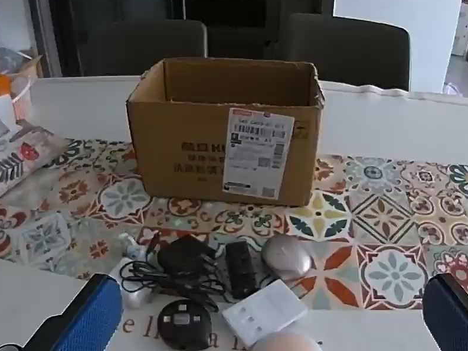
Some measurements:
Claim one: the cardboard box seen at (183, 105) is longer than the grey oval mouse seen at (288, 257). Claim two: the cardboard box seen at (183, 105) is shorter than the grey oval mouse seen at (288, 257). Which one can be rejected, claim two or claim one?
claim two
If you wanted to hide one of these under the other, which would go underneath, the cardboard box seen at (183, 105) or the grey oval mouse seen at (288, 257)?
the grey oval mouse
